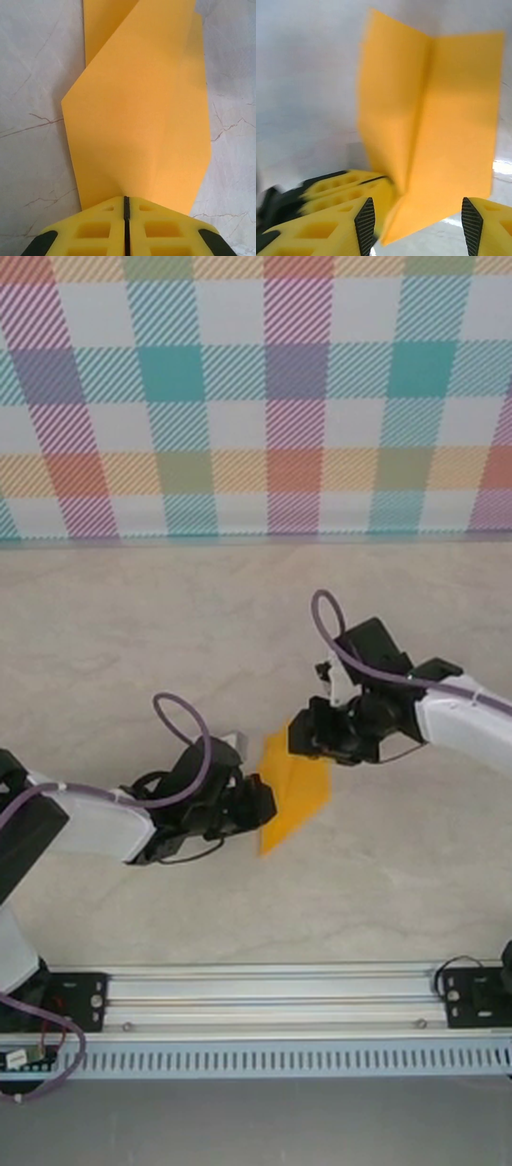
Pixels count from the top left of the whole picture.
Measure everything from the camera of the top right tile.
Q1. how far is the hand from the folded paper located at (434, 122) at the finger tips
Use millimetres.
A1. 63 mm

